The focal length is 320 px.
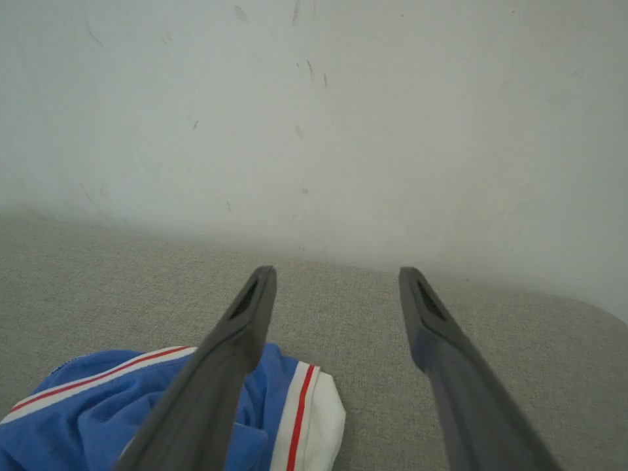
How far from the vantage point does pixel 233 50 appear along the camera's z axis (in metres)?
0.376

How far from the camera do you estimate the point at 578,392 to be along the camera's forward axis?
26.5 cm

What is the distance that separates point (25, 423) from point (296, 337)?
0.189 m

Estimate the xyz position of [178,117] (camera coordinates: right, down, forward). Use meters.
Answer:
(-0.183, -0.159, 0.446)

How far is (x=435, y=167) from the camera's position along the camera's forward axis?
1.312 ft

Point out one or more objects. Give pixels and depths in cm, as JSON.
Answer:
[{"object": "garment", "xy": [86, 405], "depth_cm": 17.6}]

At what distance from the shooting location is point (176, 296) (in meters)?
0.346

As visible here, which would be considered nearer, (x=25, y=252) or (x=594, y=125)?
(x=594, y=125)

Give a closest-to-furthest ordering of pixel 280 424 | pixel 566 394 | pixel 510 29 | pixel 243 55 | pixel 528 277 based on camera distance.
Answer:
pixel 280 424 < pixel 566 394 < pixel 510 29 < pixel 243 55 < pixel 528 277

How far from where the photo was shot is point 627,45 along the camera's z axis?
279 mm

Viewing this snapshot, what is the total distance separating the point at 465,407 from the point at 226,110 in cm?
43.6

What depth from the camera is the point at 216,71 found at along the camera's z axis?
1.299 ft

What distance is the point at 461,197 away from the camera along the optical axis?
41.5 cm

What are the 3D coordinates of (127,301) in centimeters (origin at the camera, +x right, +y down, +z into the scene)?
(-18.7, 6.7, 33.7)

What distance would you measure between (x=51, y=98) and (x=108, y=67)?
12.4 cm

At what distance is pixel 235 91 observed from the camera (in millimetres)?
406

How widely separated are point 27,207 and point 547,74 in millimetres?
859

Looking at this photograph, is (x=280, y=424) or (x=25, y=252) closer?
(x=280, y=424)
